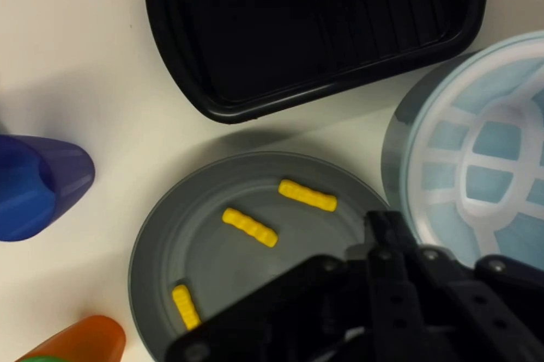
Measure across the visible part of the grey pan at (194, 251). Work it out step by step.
Real size ≈ 22.4 cm
Opposite edges: (129, 299), (343, 170)
Size in the image = √((343 - 129)² + (299 - 170)²) = 250 px
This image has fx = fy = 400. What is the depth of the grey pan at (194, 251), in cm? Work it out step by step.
Depth = focal length × real size / size in the image = 400 × 22.4 / 250 = 35.8 cm
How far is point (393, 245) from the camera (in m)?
0.137
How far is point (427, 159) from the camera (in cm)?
17.5
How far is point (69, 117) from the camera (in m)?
0.354
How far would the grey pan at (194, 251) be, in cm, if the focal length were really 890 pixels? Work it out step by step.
Depth = focal length × real size / size in the image = 890 × 22.4 / 250 = 79.7 cm
